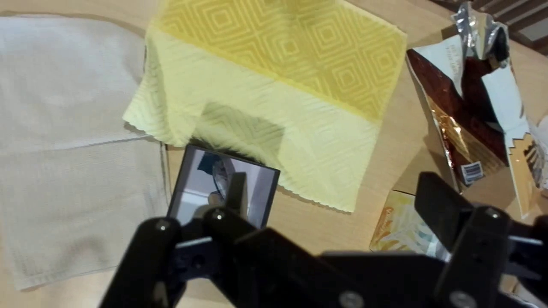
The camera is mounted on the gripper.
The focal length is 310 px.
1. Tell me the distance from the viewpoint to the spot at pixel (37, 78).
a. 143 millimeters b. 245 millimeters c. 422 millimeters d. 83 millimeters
c
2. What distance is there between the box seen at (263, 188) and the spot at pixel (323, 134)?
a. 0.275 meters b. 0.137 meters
b
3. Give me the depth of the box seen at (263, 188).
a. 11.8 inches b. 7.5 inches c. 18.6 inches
c
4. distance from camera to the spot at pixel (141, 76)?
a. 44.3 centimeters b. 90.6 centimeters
a
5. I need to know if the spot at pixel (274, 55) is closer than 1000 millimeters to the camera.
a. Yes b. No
a
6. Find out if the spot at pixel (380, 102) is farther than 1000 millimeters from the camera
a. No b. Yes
a
